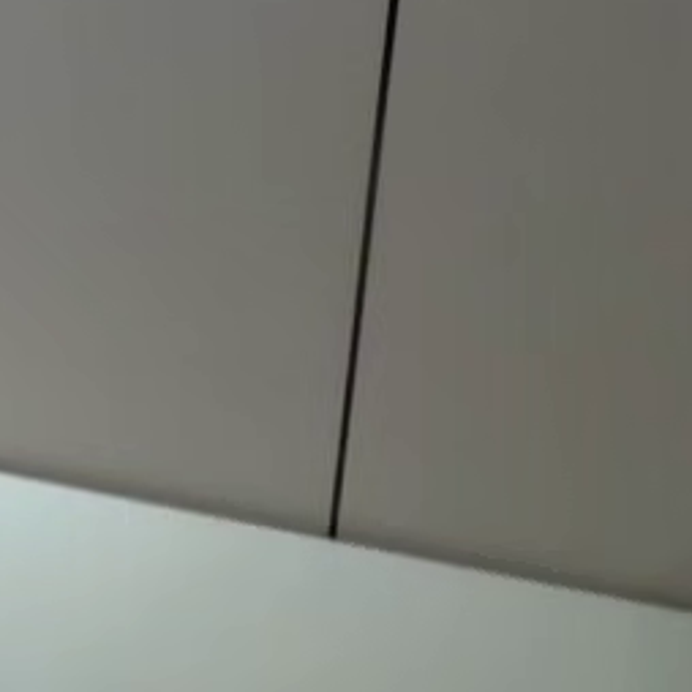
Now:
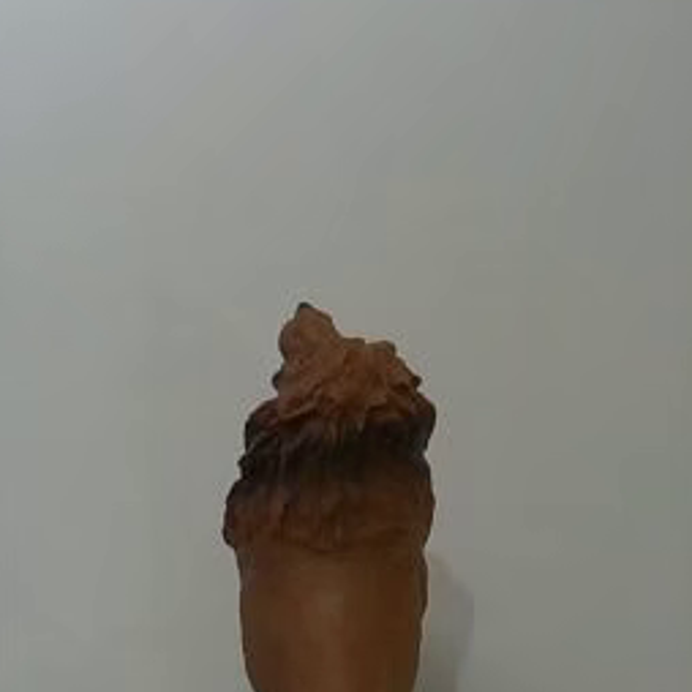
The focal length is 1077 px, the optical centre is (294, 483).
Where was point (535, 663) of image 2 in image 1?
out of view
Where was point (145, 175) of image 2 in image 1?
out of view
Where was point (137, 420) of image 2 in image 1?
out of view
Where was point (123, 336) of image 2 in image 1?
out of view
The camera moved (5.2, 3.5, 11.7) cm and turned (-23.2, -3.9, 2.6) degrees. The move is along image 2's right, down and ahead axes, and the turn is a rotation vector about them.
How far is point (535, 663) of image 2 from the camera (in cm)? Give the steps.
In image 1: out of view, so can't triangulate
Depth ~ 21.1 cm
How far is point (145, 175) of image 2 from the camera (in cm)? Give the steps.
In image 1: out of view, so can't triangulate
Depth ~ 29.9 cm
